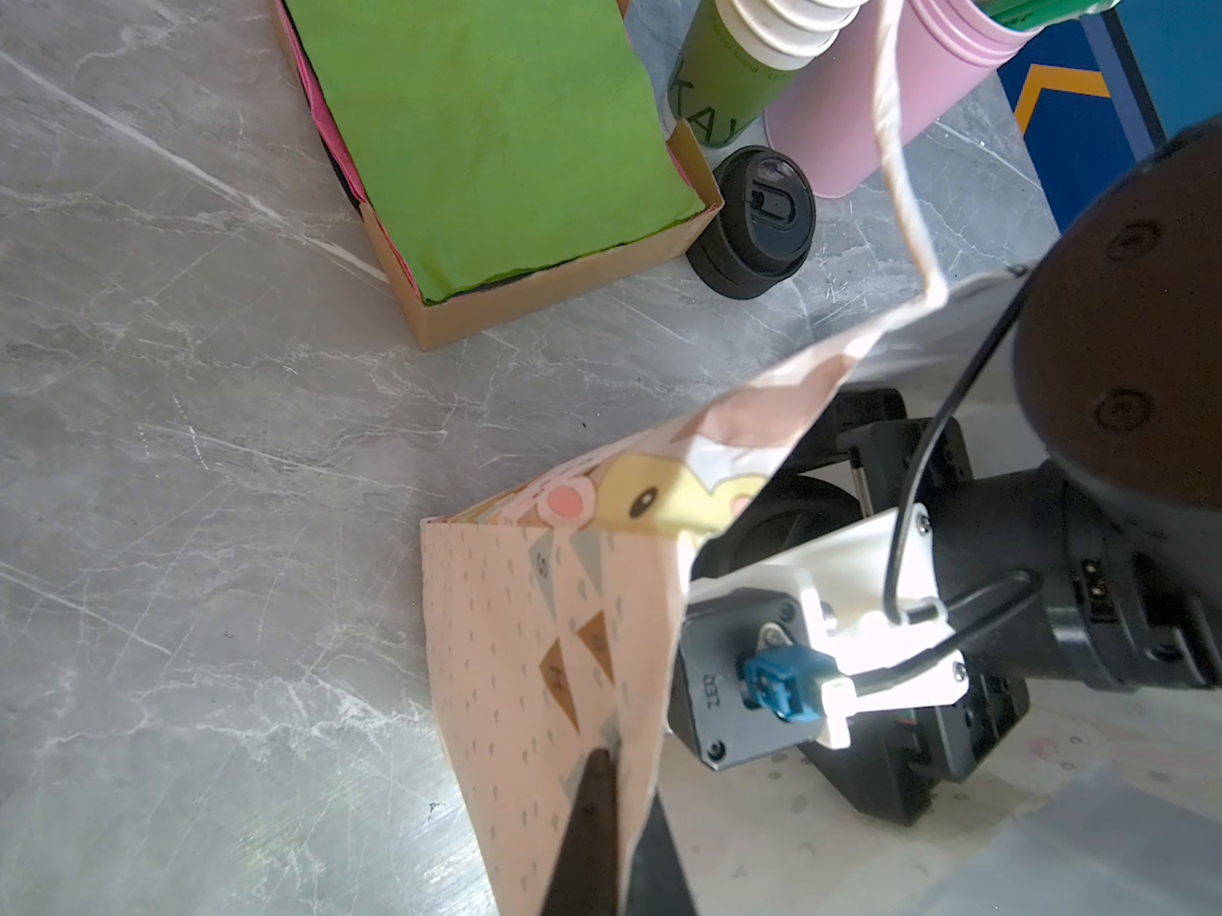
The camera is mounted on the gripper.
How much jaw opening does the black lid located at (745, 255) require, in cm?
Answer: 6.8 cm
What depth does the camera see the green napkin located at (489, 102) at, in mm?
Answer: 318 mm
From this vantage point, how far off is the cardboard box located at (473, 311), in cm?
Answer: 31.0 cm
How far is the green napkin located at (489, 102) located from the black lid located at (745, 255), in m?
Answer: 0.185 m
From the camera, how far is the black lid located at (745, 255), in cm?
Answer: 37.6 cm
